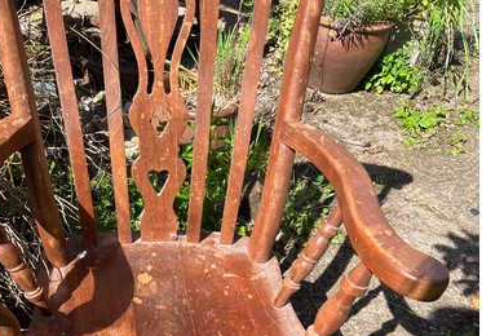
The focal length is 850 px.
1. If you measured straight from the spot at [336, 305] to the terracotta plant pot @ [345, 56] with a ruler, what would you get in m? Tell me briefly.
That's roughly 1.48 metres.
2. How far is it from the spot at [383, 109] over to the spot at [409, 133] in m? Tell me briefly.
approx 0.15 metres
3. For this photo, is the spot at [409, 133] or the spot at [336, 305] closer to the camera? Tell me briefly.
It's the spot at [336, 305].
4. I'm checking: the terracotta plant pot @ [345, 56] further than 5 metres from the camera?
No.
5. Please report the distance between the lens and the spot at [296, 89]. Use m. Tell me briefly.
The depth is 1.08 metres.
